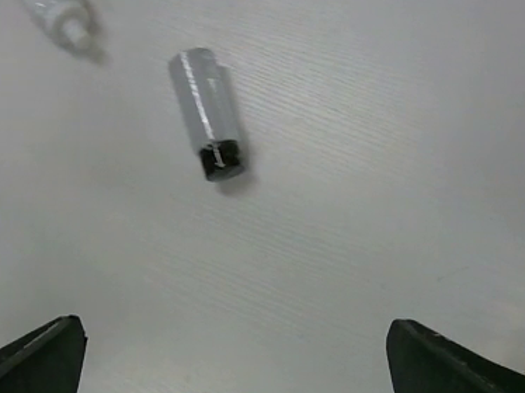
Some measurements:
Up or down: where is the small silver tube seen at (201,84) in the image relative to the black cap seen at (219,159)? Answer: up
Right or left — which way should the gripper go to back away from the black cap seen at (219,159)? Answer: right
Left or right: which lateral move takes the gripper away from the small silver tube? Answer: right
